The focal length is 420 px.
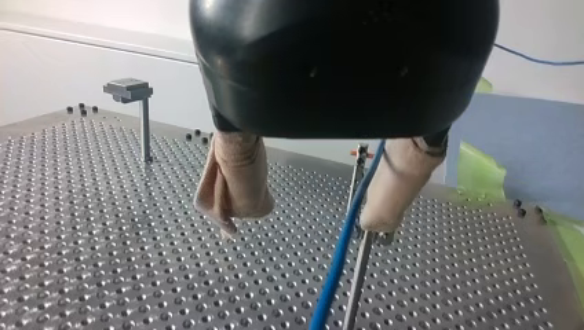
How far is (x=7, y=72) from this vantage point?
1.372m

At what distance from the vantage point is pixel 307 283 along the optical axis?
402 millimetres

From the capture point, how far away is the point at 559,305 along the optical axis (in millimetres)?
428

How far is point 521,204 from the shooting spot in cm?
64.4

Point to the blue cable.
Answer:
(345, 241)

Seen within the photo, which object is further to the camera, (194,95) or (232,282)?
(194,95)

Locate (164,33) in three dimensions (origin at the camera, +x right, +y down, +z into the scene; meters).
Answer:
(-0.441, -0.482, 1.401)

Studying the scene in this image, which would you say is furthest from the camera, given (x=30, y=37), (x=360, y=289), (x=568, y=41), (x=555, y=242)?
(x=30, y=37)

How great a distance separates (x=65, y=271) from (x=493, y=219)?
530mm

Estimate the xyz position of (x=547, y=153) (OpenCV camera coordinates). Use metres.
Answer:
(0.484, -0.048, 0.811)

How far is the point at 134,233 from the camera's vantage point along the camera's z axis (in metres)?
0.438

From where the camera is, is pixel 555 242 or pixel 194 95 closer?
pixel 555 242

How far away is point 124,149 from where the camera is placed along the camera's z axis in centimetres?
63.7

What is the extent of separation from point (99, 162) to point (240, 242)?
26.8cm

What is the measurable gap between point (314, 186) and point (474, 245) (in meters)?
0.224

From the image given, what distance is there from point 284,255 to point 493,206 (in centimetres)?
36.2

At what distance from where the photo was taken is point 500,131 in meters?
0.888

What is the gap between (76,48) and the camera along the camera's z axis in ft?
4.149
